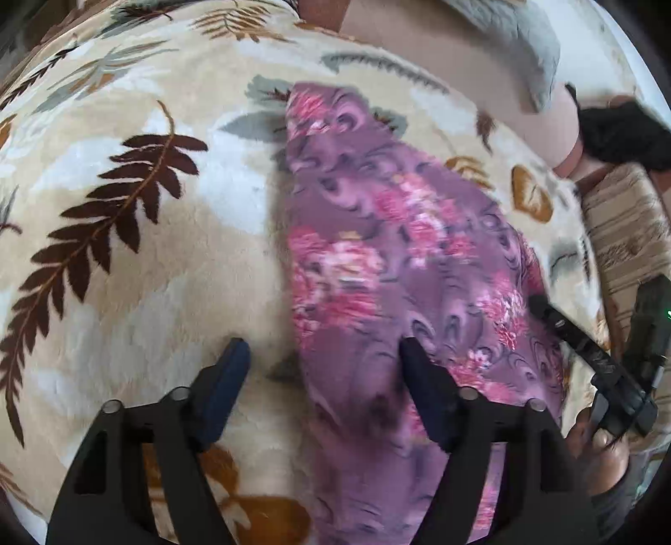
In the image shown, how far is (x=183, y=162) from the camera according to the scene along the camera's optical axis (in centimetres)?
12.3

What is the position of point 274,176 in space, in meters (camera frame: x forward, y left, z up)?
(0.139, 0.030, 0.056)

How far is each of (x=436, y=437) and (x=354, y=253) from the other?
0.079m

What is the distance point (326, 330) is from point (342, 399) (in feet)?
0.090

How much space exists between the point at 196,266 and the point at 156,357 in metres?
0.047

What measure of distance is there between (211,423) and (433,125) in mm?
298

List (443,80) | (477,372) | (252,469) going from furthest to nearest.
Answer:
(443,80) → (477,372) → (252,469)

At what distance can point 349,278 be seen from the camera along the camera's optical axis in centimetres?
10.5

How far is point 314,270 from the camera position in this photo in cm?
10.5

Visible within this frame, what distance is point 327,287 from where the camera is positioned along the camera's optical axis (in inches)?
4.05

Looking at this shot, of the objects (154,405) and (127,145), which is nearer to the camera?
(154,405)

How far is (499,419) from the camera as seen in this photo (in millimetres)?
59

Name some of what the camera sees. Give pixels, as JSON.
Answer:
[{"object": "bunched floral garment", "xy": [399, 251]}]

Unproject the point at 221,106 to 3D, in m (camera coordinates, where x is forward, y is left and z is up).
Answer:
(0.144, 0.074, 0.119)

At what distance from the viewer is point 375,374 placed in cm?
9.3

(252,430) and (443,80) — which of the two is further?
(443,80)

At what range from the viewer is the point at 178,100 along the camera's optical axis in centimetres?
13.4

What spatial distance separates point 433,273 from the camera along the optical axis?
0.129m
